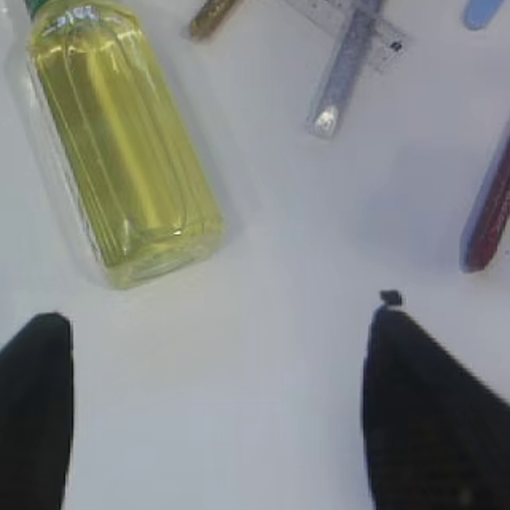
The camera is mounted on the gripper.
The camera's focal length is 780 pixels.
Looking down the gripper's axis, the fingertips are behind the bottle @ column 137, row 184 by 8.9 inches.
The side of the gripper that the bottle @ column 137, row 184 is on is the left.
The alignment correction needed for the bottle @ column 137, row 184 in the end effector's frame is 1.4 inches to the left and 2.6 inches down.
